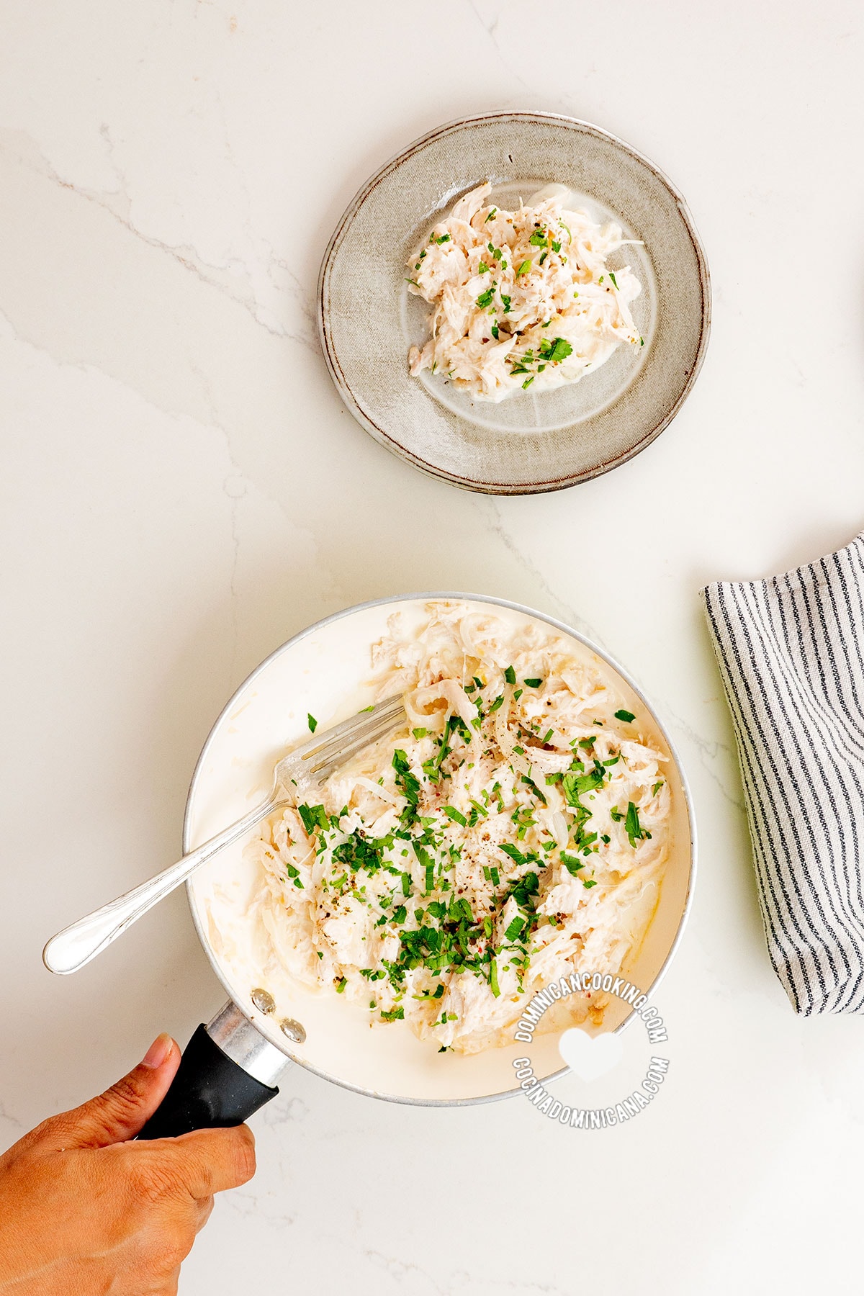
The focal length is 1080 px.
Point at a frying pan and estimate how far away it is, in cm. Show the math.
Position in the image: (238, 931)
Opposite edges: (238, 1121), (468, 596)
Span in pixels = sqrt((468 - 238)**2 + (1121 - 596)**2) = 573 px
Physical span ~ 27.0 cm
Depth = focal length * physical span / span in pixels = 1080 * 27.0 / 573 = 50.9 cm
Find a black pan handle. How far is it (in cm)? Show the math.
Position in the image: (219, 1077)
Opposite edges: (145, 1138), (298, 1027)
Span in pixels = sqrt((298 - 145)**2 + (1138 - 1027)**2) = 189 px
Physical span ~ 8.5 cm
Depth = focal length * physical span / span in pixels = 1080 * 8.5 / 189 = 48.6 cm
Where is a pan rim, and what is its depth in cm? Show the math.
Position in the image: (377, 605)
Opposite edges: (280, 1049), (567, 625)
Span in pixels = sqrt((567 - 280)**2 + (1049 - 625)**2) = 512 px
Physical span ~ 23.2 cm
Depth = focal length * physical span / span in pixels = 1080 * 23.2 / 512 = 48.9 cm
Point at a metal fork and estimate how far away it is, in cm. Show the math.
Position in the image: (166, 881)
Opposite edges: (47, 967), (399, 700)
Span in pixels = sqrt((399 - 47)**2 + (967 - 700)**2) = 442 px
Physical span ~ 20.2 cm
Depth = focal length * physical span / span in pixels = 1080 * 20.2 / 442 = 49.4 cm
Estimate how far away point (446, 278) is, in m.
0.533
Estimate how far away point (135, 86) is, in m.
0.563
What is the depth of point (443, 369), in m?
0.543
